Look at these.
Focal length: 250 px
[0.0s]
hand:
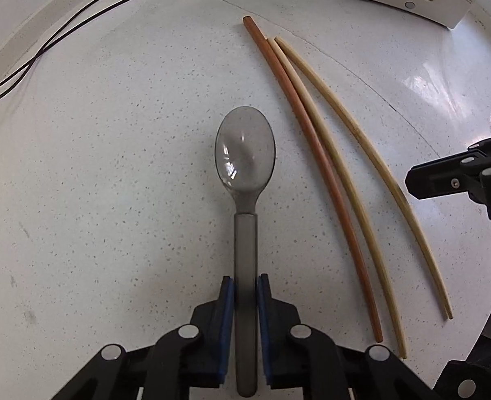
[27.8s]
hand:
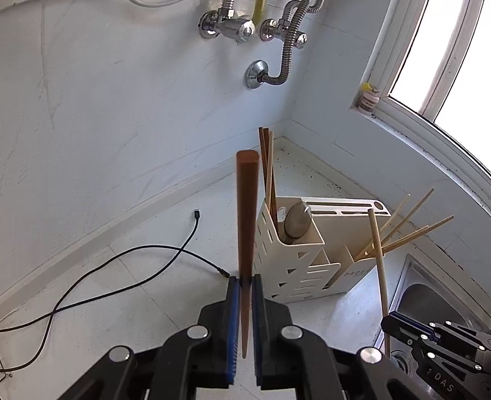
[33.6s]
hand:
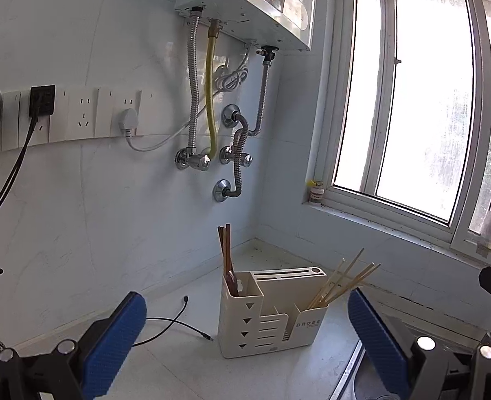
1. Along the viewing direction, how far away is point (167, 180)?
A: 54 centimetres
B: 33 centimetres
A
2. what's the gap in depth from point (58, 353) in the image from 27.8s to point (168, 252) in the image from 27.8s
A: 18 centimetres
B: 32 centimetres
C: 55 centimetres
A
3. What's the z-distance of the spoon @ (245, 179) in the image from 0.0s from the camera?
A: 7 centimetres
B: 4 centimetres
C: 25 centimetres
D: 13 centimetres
D
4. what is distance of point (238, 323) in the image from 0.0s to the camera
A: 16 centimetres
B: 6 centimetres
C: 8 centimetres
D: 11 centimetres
D
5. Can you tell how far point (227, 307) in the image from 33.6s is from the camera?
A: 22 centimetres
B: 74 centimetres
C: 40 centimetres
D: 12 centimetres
C
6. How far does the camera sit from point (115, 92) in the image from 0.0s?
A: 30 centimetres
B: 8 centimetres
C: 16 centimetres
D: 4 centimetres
C
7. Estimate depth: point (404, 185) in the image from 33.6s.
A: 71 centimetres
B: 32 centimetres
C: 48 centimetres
A
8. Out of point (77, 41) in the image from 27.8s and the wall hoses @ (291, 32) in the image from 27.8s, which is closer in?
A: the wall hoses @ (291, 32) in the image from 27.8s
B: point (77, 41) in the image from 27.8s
B
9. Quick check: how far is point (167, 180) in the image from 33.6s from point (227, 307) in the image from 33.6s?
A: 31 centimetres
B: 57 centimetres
A
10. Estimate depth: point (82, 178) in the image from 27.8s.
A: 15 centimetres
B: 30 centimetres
B
